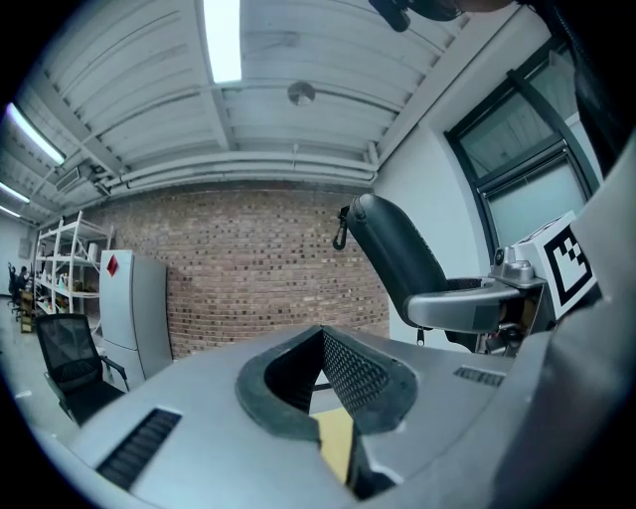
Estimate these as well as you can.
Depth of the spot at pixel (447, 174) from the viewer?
0.94 metres.
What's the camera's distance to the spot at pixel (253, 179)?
1.69 metres.
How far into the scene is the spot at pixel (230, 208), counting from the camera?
1.57 metres.
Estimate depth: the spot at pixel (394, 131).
1.32 metres.
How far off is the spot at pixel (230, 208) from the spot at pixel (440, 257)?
2.21 metres.
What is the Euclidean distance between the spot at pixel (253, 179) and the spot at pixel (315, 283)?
1.49 metres.
